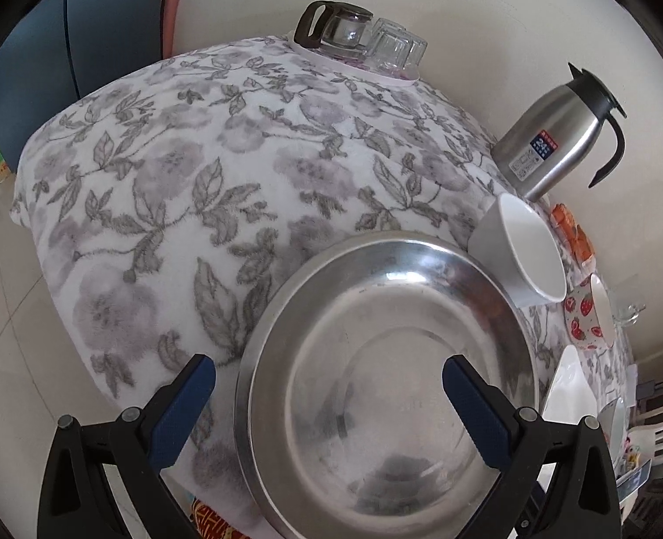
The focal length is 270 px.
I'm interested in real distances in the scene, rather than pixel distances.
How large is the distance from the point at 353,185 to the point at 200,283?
0.510ft

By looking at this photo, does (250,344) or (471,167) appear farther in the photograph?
(471,167)

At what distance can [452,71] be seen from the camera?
1.419ft

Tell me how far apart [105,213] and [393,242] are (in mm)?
225

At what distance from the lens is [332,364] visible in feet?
0.541

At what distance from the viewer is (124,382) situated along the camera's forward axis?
0.118 metres

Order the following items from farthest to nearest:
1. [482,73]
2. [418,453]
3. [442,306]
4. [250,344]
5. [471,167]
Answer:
[482,73], [471,167], [442,306], [418,453], [250,344]

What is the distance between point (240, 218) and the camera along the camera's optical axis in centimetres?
19.0

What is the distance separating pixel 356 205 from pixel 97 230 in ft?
0.717

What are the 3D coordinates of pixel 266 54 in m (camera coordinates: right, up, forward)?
(-0.106, 0.361, 0.335)

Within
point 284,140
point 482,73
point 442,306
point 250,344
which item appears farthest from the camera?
point 482,73

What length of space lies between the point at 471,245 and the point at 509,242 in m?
0.062

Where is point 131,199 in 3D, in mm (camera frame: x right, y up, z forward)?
(-160, 58, 168)

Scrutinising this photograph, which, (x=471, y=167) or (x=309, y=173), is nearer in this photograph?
(x=309, y=173)

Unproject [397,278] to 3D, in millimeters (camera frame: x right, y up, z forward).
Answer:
(51, -7, 202)

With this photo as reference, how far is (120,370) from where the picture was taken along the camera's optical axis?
120 millimetres

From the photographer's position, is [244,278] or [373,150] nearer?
[244,278]

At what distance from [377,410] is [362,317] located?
0.066 meters

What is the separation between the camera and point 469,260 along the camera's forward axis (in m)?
0.196

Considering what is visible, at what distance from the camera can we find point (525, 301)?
0.197 meters

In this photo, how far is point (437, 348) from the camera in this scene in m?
0.192

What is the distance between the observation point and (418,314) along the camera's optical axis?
20.0 cm

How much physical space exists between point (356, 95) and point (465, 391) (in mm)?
383
